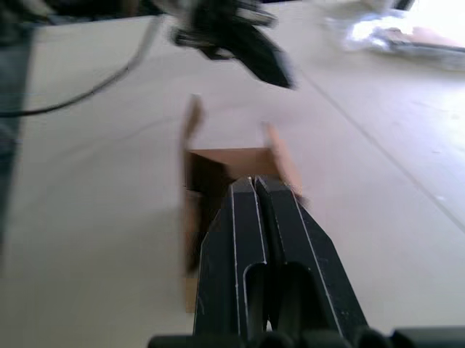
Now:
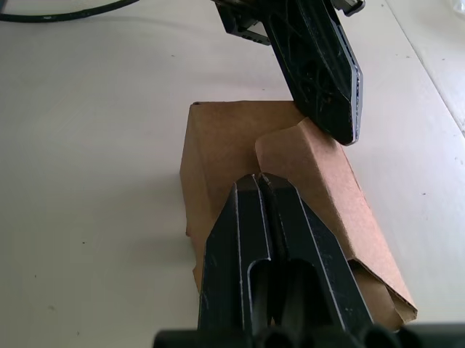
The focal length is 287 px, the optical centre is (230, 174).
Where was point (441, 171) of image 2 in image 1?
[358, 168]
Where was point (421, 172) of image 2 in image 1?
[343, 174]
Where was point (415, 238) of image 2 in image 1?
[346, 221]
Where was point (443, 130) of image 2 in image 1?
[354, 139]
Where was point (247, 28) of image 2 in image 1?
moved
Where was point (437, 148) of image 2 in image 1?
[352, 153]
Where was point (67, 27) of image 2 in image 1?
[71, 155]
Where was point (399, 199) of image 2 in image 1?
[330, 198]
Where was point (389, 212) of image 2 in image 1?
[323, 209]
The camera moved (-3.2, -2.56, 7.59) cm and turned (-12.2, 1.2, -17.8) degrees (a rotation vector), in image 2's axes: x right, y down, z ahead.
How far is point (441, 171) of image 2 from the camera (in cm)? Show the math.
In image 1: (358, 168)
Lens distortion: small
Corrected for the turn = (358, 168) rotated by (12.2, -1.2, 17.8) degrees = (358, 146)
Shift in x = 358 - 441 = -83 px
Pixels from centre = 358 - 230 = 128 px
Depth = (focal length * move right - pixels from centre * move ahead) / shift = (287 * (-3.2) - 128 * 7.59) / (-83) = (-918.4 - 971.52) / (-83) = -1889.92 / (-83) = 22.8 cm
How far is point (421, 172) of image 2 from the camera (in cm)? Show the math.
In image 1: (343, 174)
Lens distortion: small
Corrected for the turn = (343, 174) rotated by (12.2, -1.2, 17.8) degrees = (341, 147)
Shift in x = 341 - 421 = -80 px
Pixels from centre = 341 - 230 = 111 px
Depth = (focal length * move right - pixels from centre * move ahead) / shift = (287 * (-3.2) - 111 * 7.59) / (-80) = (-918.4 - 842.49) / (-80) = -1760.89 / (-80) = 22.0 cm
